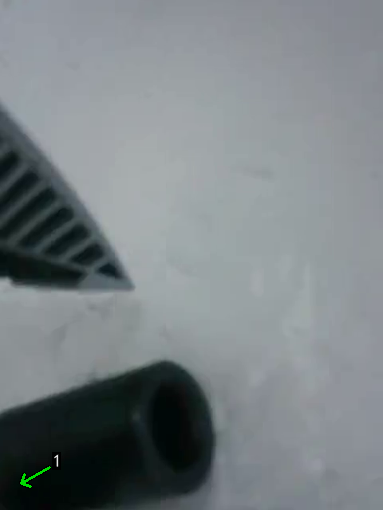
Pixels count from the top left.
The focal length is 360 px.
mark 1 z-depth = 97 mm
